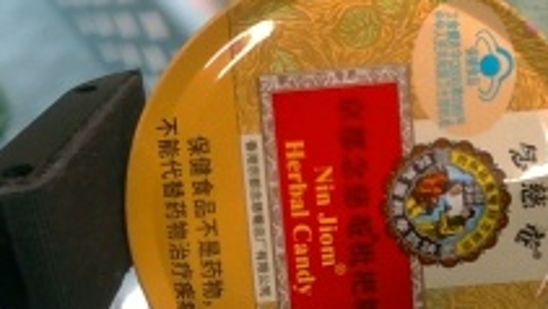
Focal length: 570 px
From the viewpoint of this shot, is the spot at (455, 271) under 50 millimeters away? nope
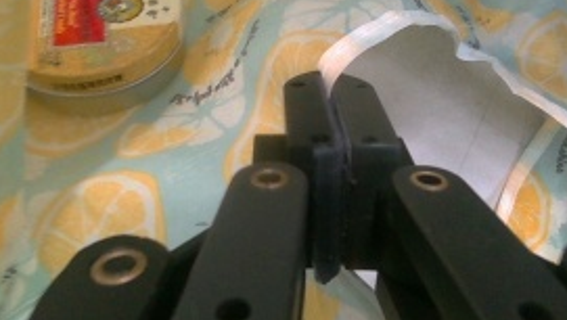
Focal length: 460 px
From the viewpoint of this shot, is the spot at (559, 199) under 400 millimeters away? yep
